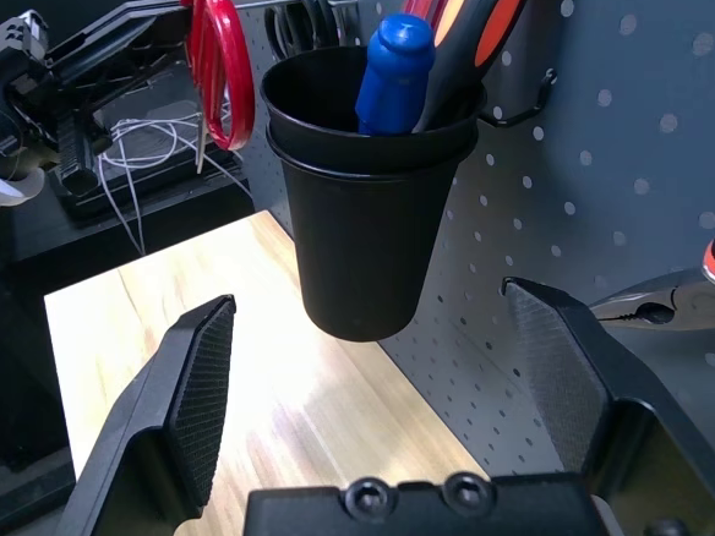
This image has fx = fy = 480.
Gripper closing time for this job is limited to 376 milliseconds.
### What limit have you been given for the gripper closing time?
376 milliseconds

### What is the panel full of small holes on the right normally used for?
It is normally used for hanging tools and holders on hooks.

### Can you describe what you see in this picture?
Between two black gripper fingers, a black cup holding coloured-handled tools is next to a grey pegboard, with a light wood-look surface below and white cables and other equipment in the background.

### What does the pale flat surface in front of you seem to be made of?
It seems to be made of wood, or something with a wood-grain finish.

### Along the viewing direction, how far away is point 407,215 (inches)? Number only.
7.7

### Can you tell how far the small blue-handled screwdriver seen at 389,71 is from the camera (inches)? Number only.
6.5

